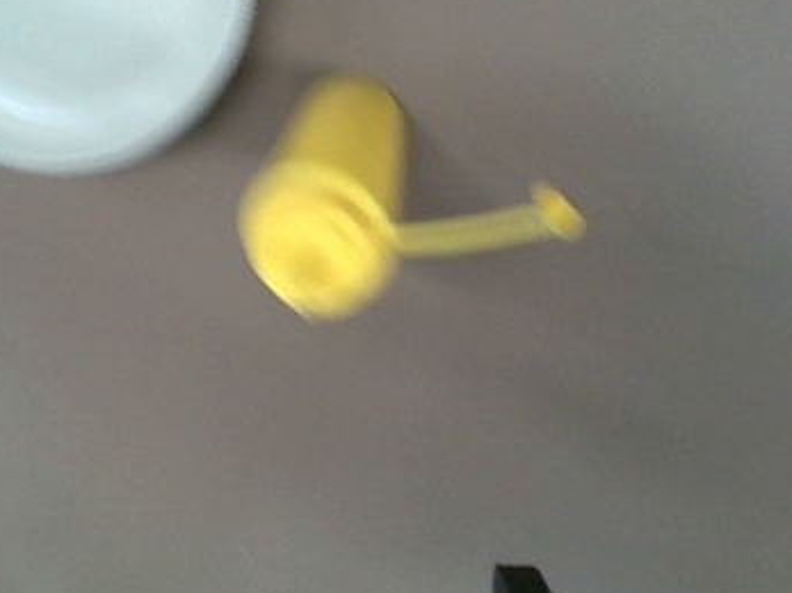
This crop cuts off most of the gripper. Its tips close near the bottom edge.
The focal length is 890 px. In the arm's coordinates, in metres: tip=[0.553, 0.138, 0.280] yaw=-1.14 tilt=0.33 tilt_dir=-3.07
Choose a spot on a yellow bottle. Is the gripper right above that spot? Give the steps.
Yellow bottle: at (332, 195)
Where the gripper would land: (311, 279)
Error right in the image ~ 0.005 m
Error up in the image ~ 0.024 m
Image right, in the arm's axes = (cos(yaw), sin(yaw)) = (cos(-1.14), sin(-1.14)) = (0.418, -0.909)
Image up, in the arm's axes = (-sin(yaw), cos(yaw)) = (0.909, 0.418)
Move = error right * image right + error up * image up = 0.005 * (0.418, -0.909) + 0.024 * (0.909, 0.418) = (0.024, 0.005) m
Goal = tip + move = (0.553, 0.138) + (0.024, 0.005) = (0.577, 0.143) m
Distance to move = sqrt(0.024**2 + 0.005**2) = 0.025 m
Lined up (within 0.02 m)? 0.025 >= 0.02, so no
